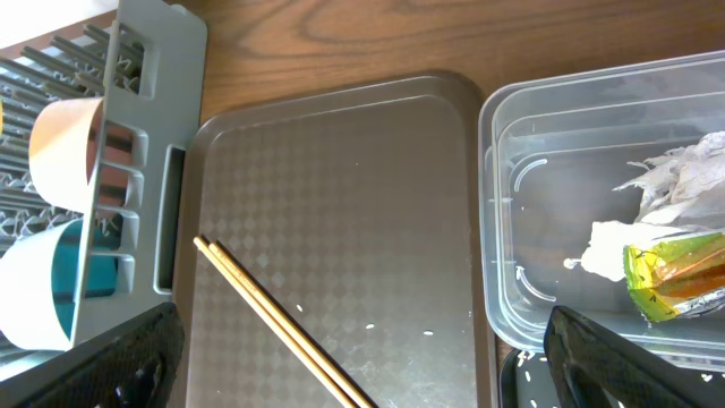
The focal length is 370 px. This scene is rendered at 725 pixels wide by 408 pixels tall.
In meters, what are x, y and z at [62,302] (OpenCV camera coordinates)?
(-0.233, 0.078, 0.285)

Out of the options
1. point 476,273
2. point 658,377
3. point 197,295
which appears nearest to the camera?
point 658,377

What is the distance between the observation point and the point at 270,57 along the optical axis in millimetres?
388

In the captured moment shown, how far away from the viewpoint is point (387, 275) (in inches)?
11.80

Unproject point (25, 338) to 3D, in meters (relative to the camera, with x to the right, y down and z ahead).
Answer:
(-0.263, 0.107, 0.288)

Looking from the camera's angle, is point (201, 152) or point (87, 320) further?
point (201, 152)

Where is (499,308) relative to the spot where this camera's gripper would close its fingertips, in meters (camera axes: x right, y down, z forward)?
(0.067, 0.016, 0.081)

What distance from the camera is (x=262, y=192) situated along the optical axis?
1.182ft

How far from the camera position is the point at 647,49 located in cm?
25.8

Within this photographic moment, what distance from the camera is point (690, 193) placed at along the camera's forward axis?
0.214 metres

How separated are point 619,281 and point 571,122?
0.109 metres

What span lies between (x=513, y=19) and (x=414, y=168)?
145 millimetres

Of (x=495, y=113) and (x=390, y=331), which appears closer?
(x=495, y=113)

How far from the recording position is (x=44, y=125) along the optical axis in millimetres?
315

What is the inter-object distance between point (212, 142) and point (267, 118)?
72 millimetres

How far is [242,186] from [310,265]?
0.369 ft

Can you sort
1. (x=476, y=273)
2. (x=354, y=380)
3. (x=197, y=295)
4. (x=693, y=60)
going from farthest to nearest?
(x=197, y=295) > (x=354, y=380) > (x=476, y=273) > (x=693, y=60)

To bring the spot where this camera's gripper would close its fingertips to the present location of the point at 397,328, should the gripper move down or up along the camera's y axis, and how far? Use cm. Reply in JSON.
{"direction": "down", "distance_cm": 6.4}

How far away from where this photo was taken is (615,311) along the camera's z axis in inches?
9.32

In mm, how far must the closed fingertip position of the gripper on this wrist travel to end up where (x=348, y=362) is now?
227

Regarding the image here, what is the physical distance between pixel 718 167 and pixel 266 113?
351mm

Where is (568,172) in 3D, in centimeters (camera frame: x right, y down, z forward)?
(14.9, -2.1, 26.0)

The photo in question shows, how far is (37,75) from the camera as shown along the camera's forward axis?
17.19 inches

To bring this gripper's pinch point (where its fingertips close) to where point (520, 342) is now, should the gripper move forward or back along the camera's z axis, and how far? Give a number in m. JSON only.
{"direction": "forward", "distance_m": 0.076}

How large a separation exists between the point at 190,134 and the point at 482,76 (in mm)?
304

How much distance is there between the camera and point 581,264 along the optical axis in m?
0.240

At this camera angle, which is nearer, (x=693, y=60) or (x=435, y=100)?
(x=693, y=60)
